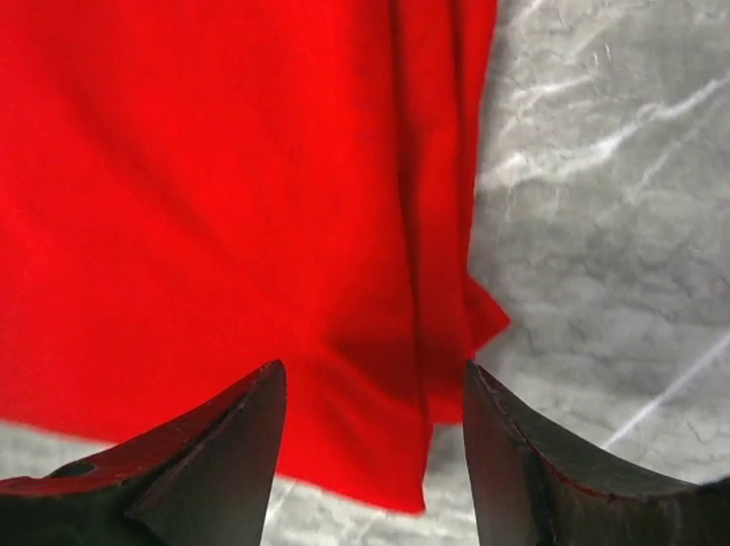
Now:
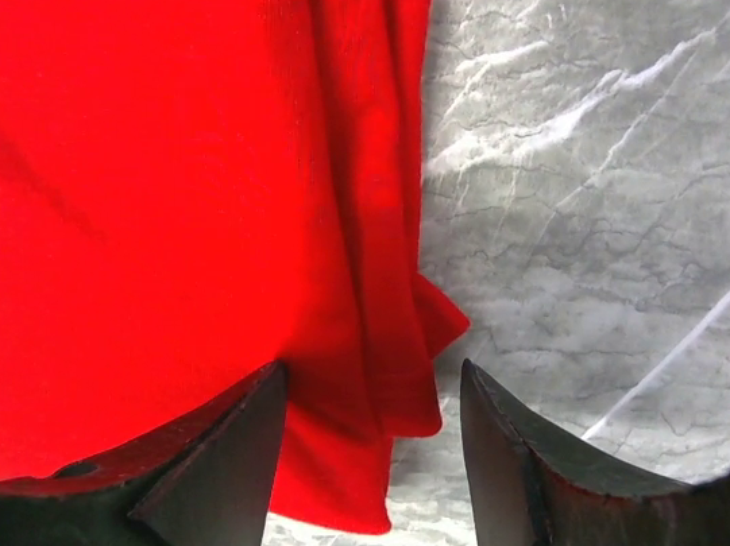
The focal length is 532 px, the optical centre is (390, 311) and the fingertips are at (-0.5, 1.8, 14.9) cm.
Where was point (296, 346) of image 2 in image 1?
[355, 336]
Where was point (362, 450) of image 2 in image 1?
[405, 436]
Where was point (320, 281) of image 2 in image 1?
[381, 278]
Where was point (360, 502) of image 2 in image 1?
[400, 486]
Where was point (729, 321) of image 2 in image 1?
out of view
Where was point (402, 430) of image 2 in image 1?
[444, 419]
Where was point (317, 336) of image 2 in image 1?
[375, 328]
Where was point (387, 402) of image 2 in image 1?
[433, 392]
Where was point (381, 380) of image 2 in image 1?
[428, 371]
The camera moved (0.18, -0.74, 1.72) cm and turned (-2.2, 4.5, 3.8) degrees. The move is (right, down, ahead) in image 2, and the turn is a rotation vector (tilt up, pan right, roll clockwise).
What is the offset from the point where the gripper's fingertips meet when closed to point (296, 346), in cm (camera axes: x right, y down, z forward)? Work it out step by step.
In image 1: (355, 336)
Lens distortion: small
Without the rotation = (355, 336) rotated by (2.2, -4.5, -3.8) degrees = (314, 319)
Shift in y = 319 - 346 = -27 px
Pixels from centre = 319 - 311 = 8 px
Depth = (focal length * move down - pixels from centre * move ahead) / shift = (532 * (-0.74) - 8 * 1.72) / (-27) = (-393.68 - 13.76) / (-27) = -407.44 / (-27) = 15.1 cm
Right of the camera = (x - centre x) * depth / focal length = (296 - 390) * 15.1 / 532 = -2.7 cm
Down from the camera = (y - centre y) * depth / focal length = (346 - 311) * 15.1 / 532 = 1.0 cm
Offset = (right, down, depth) - fingertips = (-2.7, 1.0, 15.1) - (-0.5, 1.8, 14.9) = (-2.2, -0.8, 0.2) cm
Is that point where the fingertips would close? maybe
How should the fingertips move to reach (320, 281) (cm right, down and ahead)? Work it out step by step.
In image 1: (381, 278)
Lens distortion: small
Without the rotation = (381, 278) rotated by (2.2, -4.5, -3.8) degrees = (336, 259)
Shift in y = 259 - 281 = -22 px
Pixels from centre = 259 - 311 = -52 px
Depth = (focal length * move down - pixels from centre * move ahead) / shift = (532 * (-0.74) - (-52) * 1.72) / (-22) = (-393.68 - (-89.44)) / (-22) = -304.24 / (-22) = 13.8 cm
Right of the camera = (x - centre x) * depth / focal length = (320 - 390) * 13.8 / 532 = -1.8 cm
Down from the camera = (y - centre y) * depth / focal length = (281 - 311) * 13.8 / 532 = -0.8 cm
Offset = (right, down, depth) - fingertips = (-1.8, -0.8, 13.8) - (-0.5, 1.8, 14.9) = (-1.3, -2.6, -1.1) cm
Is that point where the fingertips would close? no
